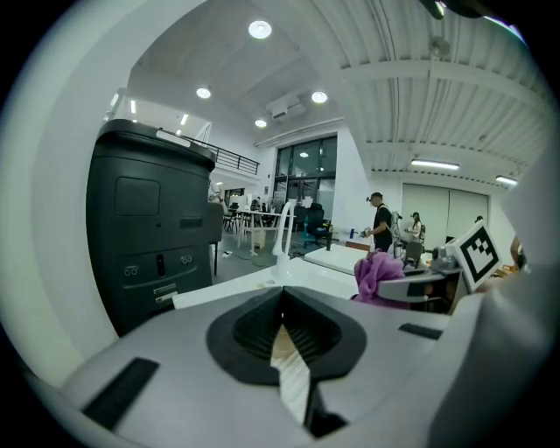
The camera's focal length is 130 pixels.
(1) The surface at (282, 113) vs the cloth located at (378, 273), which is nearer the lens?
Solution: The cloth located at (378, 273) is closer to the camera.
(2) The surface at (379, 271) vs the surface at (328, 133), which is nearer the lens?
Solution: The surface at (379, 271) is closer to the camera.
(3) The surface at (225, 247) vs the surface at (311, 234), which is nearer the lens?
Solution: The surface at (225, 247) is closer to the camera.
